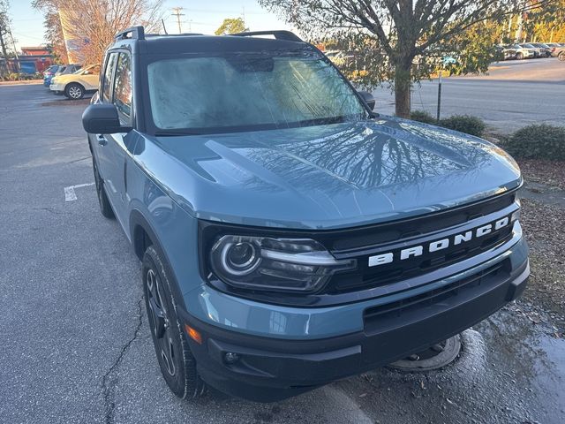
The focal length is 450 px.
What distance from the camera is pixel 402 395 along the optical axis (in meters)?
2.49

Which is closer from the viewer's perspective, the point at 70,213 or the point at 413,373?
the point at 413,373

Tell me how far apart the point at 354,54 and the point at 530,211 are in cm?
374

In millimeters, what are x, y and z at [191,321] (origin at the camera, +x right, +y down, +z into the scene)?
(-393, 469, 1915)

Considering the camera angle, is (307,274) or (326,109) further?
(326,109)

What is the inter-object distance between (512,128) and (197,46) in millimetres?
9219

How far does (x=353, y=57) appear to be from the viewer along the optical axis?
23.6ft

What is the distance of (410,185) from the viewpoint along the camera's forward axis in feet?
6.43

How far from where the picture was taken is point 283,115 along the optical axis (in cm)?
307

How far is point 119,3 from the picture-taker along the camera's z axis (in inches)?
829

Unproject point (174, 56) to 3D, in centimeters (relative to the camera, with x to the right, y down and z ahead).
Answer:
(-76, -109, 312)

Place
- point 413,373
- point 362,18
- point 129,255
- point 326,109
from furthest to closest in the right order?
point 362,18 > point 129,255 > point 326,109 > point 413,373

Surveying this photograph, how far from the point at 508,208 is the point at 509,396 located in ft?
3.50

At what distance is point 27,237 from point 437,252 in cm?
459

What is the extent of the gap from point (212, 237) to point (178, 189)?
14.7 inches

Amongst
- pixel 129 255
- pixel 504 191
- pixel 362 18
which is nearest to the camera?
pixel 504 191

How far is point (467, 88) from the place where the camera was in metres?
23.5

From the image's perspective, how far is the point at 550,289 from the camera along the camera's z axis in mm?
3430

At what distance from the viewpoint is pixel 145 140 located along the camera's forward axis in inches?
107

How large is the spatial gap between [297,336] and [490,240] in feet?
3.87

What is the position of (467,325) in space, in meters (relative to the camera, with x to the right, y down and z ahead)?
(0.89, 0.55, 2.14)

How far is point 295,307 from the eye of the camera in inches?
69.6

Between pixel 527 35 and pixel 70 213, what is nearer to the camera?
pixel 70 213
